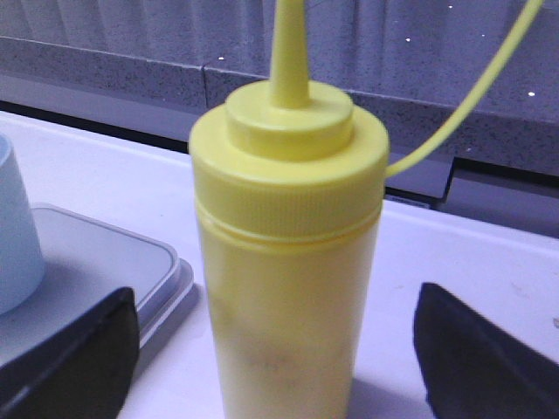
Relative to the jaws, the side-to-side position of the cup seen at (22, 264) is 5.5 in to the left.
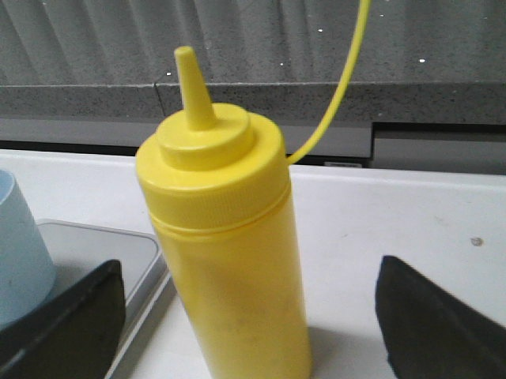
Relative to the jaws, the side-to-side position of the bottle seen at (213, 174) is 0.6 in to the left.
